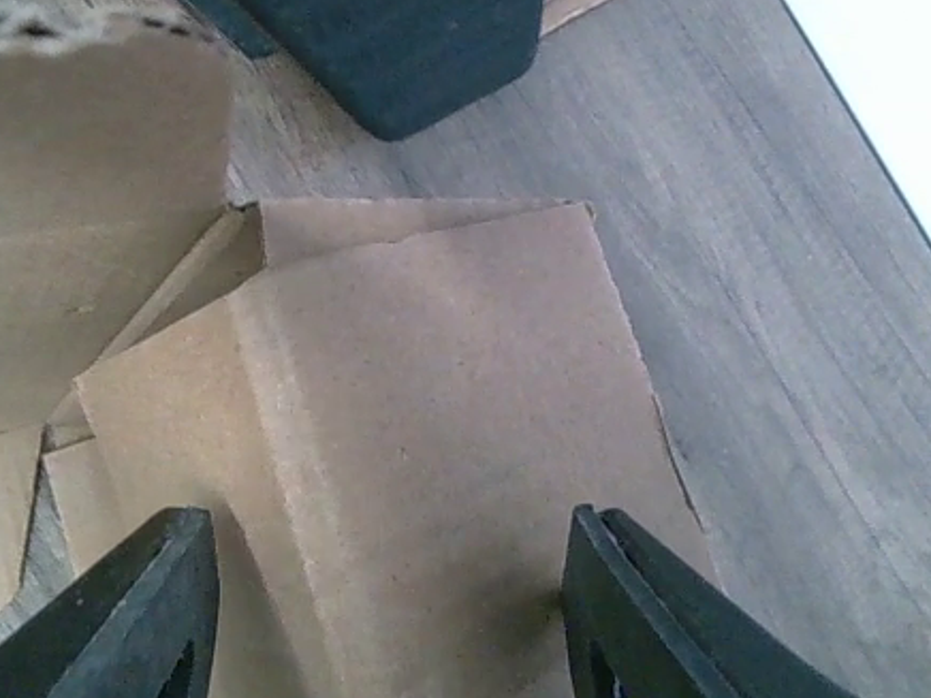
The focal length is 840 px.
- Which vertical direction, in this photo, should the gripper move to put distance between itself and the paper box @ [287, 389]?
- down
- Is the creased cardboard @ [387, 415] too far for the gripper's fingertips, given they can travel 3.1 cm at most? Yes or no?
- no
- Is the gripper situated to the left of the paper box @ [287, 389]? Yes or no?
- no
